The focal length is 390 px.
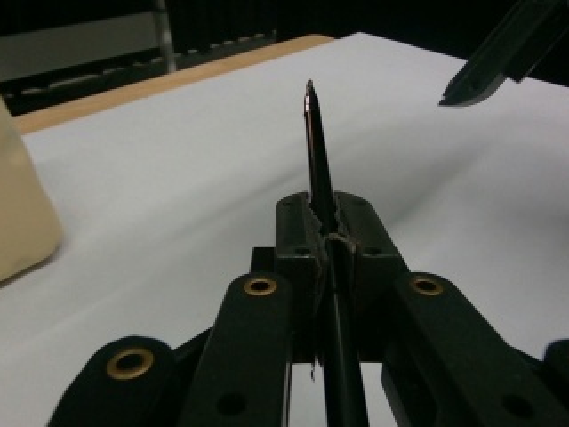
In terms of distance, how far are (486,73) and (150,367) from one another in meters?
0.12

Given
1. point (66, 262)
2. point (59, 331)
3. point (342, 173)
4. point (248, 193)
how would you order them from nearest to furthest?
point (59, 331) < point (66, 262) < point (248, 193) < point (342, 173)

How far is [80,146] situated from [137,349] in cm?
34.8

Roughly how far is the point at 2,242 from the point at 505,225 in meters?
0.33

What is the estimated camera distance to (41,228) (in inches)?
8.96

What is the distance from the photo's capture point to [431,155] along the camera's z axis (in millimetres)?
354

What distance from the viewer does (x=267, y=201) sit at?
11.65 inches

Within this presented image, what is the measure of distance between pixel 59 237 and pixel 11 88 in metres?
2.02

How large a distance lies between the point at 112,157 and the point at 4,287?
0.483ft

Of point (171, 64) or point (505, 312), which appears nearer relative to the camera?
point (505, 312)

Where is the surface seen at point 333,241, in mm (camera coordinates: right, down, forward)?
(11, 6, 90)

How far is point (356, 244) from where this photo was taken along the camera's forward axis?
8.3cm

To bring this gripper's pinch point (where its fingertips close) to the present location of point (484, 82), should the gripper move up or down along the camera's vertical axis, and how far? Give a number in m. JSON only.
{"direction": "up", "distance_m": 0.047}

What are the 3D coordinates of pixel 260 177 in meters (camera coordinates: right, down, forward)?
(-0.020, -0.030, 0.322)

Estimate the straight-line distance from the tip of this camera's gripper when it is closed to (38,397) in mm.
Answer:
163

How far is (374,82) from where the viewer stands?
484mm

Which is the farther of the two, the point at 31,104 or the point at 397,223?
the point at 31,104

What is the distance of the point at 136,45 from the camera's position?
5.525 ft

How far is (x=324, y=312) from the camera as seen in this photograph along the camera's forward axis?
0.08 meters

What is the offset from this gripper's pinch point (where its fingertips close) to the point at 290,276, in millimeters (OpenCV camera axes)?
(-8, 6, -33)

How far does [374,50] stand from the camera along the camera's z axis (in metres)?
0.58

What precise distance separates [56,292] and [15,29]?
1.68m

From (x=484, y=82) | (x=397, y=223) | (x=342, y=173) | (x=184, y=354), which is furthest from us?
(x=342, y=173)

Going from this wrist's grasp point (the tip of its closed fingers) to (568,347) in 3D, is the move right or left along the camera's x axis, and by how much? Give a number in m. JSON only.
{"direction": "right", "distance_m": 0.034}

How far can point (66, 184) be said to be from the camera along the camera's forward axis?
12.19 inches

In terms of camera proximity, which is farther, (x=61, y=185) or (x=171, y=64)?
(x=171, y=64)

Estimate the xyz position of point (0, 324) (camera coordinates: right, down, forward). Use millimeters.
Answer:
(-155, 61, 210)
